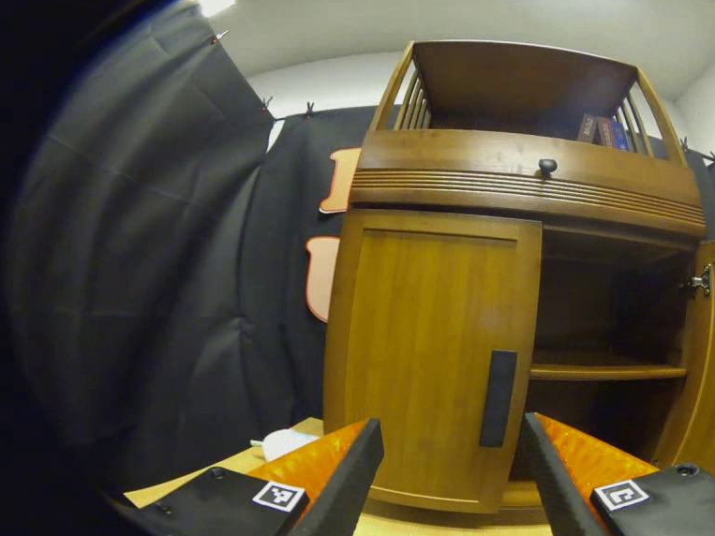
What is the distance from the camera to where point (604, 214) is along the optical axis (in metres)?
0.299

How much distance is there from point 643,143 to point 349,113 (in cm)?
112.0

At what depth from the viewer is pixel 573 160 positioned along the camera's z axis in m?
0.331

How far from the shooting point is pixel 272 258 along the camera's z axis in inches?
43.16

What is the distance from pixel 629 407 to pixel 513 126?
92.7 centimetres

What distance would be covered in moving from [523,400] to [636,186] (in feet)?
1.295

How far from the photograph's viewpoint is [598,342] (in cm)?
51.7

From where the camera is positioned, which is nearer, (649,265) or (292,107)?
(649,265)

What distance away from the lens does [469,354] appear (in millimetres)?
347

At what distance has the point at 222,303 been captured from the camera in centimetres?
98.0

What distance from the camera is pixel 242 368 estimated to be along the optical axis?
98.0cm

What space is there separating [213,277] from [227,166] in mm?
453

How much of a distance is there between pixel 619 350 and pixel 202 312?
119.6 cm

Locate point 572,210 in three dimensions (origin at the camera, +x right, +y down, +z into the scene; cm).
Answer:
(28.0, -9.6, 32.0)

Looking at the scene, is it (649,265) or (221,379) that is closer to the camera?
(649,265)

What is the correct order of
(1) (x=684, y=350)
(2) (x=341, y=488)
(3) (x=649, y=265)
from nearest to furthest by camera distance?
(2) (x=341, y=488)
(1) (x=684, y=350)
(3) (x=649, y=265)

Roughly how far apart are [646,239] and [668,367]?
23.0 centimetres

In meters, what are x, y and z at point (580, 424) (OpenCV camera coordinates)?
(0.532, 0.461, 0.501)

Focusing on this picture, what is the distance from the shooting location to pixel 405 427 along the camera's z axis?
0.363 meters

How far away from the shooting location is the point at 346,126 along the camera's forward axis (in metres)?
1.139

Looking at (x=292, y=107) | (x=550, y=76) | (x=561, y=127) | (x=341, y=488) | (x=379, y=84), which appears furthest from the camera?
(x=379, y=84)

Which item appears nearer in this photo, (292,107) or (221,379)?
(221,379)

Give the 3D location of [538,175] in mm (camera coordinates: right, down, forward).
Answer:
(243, -156, 348)
